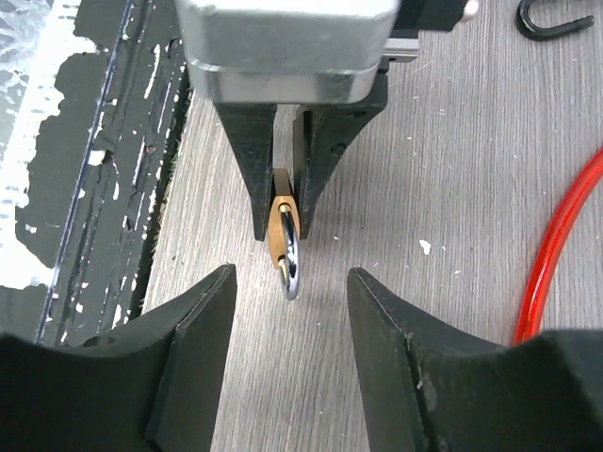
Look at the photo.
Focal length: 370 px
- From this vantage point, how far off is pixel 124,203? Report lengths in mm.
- 278 millimetres.
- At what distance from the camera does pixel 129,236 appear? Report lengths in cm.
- 27 centimetres.
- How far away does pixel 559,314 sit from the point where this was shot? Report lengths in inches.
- 10 inches.
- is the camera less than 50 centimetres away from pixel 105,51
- Yes.
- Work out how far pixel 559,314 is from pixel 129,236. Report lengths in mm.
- 306 millimetres.
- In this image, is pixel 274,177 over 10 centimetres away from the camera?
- Yes.
